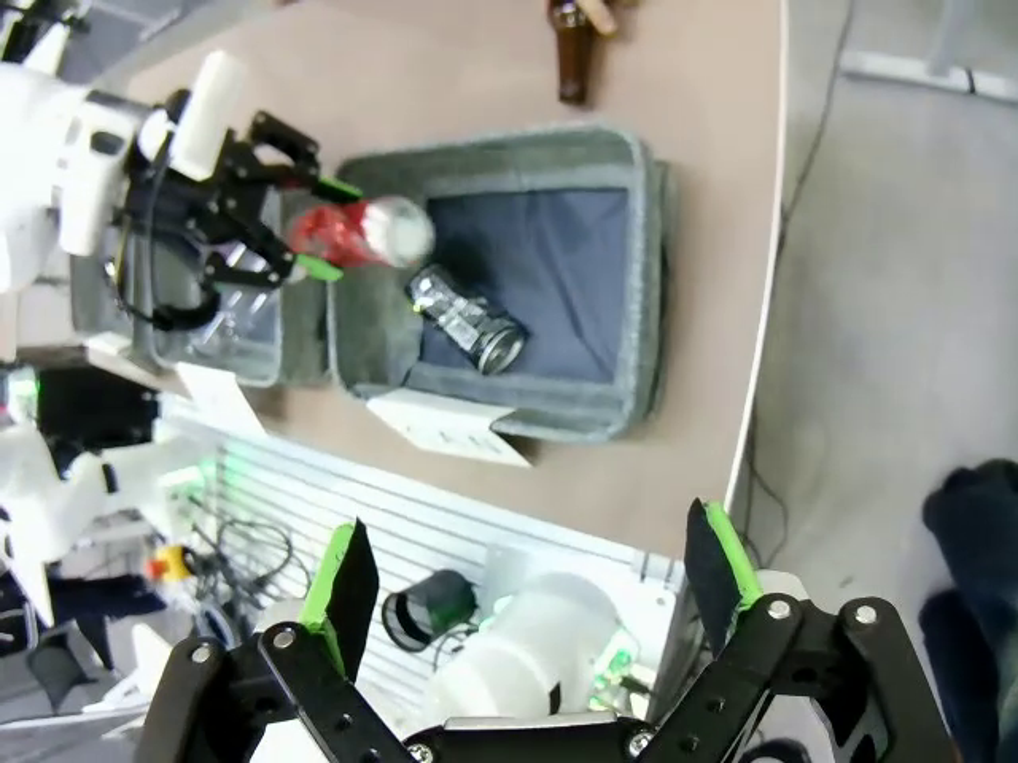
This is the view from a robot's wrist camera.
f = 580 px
Which side edge of the image is the red can at x=390, y=231 not nearer to than the brown bottle at x=575, y=30, right or left?
right

If a robot misplaced the brown bottle at x=575, y=30 onto the red can at x=390, y=231's location, which direction in the image fixes it, right or left?
right

If a level laser beam moves downward across the image from its top, which of the black can at x=482, y=329 or the brown bottle at x=575, y=30 does it cross first?
the brown bottle

